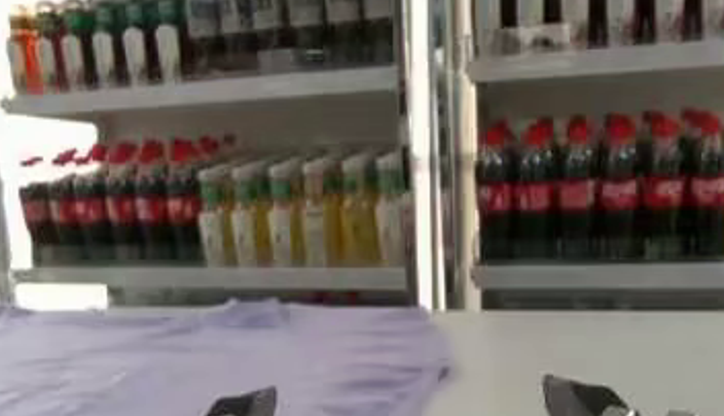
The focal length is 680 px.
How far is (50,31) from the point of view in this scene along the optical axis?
100.2 centimetres

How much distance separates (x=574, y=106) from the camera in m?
0.910

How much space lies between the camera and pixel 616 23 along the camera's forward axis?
74.8cm

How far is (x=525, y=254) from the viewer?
78.3 centimetres

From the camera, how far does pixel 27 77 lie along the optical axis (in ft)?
3.336

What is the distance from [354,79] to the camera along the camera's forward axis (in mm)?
813

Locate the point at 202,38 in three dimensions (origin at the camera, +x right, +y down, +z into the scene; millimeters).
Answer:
(-207, -221, 919)

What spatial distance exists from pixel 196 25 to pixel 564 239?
54.1cm

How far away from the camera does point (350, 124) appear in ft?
3.346

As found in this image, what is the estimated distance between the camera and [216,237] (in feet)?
2.976

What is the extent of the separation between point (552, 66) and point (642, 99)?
0.231 meters

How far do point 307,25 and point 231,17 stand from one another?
0.103 meters

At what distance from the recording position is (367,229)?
854 millimetres

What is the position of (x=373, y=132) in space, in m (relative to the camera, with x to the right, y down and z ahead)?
(0.018, -0.109, 1.015)

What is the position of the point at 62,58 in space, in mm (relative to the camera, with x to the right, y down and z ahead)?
(-425, -211, 1006)
